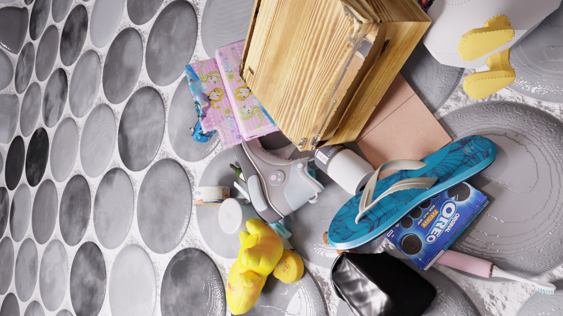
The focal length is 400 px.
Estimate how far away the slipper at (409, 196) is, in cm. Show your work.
Edge pixels: (329, 244), (491, 140)
Actual size across the line of sight ≈ 30.5 cm
Size in the image = √((491 - 329)² + (244 - 140)²) = 193 px
Distance from the camera = focal length · actual size / size in the image = 400 · 30.5 / 193 = 63.2 cm
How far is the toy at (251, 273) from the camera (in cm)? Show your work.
Edge pixels: (273, 230), (229, 309)
Actual size across the line of sight ≈ 19.0 cm
Size in the image = √((273 - 229)² + (309 - 230)²) = 90 px
Distance from the camera = focal length · actual size / size in the image = 400 · 19.0 / 90 = 84.4 cm
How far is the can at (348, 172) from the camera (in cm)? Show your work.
Edge pixels: (318, 148), (364, 186)
Actual size across the line of sight ≈ 11.0 cm
Size in the image = √((364 - 318)² + (186 - 148)²) = 60 px
Distance from the camera = focal length · actual size / size in the image = 400 · 11.0 / 60 = 73.3 cm
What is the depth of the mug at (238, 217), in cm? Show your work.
Edge pixels: (217, 218), (260, 218)
Actual size across the line of sight ≈ 9.6 cm
Size in the image = 260 - 217 = 43 px
Distance from the camera = focal length · actual size / size in the image = 400 · 9.6 / 43 = 89.3 cm
